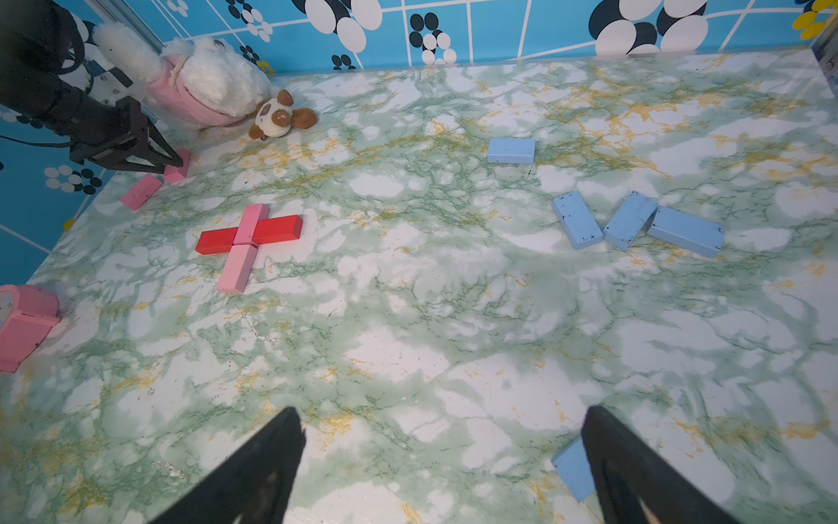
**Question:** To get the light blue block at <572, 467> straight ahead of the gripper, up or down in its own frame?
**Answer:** down

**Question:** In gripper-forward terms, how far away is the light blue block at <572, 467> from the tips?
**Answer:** 7.8 cm

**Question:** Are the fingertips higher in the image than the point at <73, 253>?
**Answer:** no

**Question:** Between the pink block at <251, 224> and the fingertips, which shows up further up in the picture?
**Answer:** the pink block at <251, 224>

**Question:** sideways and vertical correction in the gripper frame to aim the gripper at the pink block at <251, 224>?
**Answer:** left by 26.1 cm, down by 5.7 cm

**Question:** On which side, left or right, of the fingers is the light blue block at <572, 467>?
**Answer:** right

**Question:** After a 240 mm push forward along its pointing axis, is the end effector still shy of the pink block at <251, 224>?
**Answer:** yes

